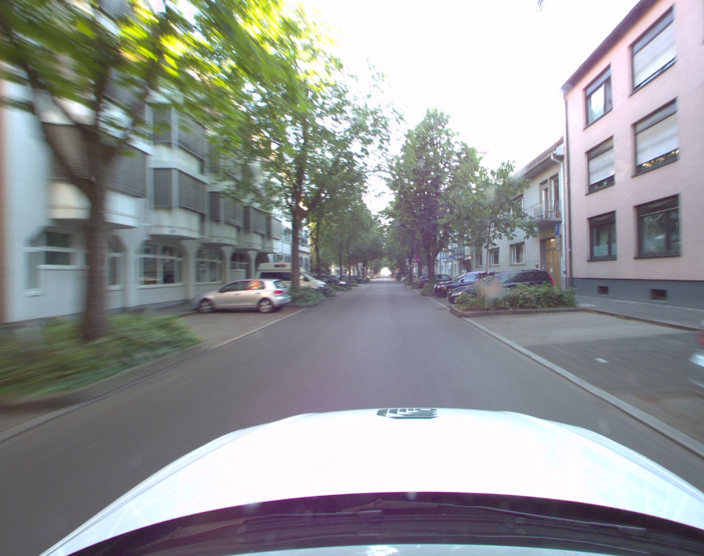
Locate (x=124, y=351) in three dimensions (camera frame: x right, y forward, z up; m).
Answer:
(-3.50, 6.38, -1.13)

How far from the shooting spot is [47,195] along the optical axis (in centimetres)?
1290

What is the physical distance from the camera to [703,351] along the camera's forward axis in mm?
3135

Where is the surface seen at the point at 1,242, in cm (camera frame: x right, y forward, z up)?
(-961, 1174, 101)

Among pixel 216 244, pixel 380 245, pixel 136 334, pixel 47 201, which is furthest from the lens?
pixel 380 245

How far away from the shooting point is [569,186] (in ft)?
54.9

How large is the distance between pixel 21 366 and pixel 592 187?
1881 cm

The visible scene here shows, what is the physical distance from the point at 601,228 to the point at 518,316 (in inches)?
301

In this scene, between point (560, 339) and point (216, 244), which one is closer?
point (560, 339)

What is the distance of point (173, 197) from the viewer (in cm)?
1740

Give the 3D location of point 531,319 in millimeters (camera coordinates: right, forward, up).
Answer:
(5637, 10829, -1273)

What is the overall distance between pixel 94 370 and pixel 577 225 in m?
18.2

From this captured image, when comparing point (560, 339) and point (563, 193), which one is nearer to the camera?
point (560, 339)

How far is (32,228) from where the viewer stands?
40.7 feet

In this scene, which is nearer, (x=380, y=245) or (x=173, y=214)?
(x=173, y=214)

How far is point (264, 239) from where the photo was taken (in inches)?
1244

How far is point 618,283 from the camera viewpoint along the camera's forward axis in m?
13.3

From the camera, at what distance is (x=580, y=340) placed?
718cm

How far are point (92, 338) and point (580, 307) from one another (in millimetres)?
13456

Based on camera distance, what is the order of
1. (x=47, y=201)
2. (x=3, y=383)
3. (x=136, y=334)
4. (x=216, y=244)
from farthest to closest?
1. (x=216, y=244)
2. (x=47, y=201)
3. (x=136, y=334)
4. (x=3, y=383)

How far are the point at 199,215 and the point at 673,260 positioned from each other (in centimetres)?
2080

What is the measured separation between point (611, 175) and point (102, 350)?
17147 mm

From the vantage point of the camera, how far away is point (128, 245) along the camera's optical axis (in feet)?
54.3
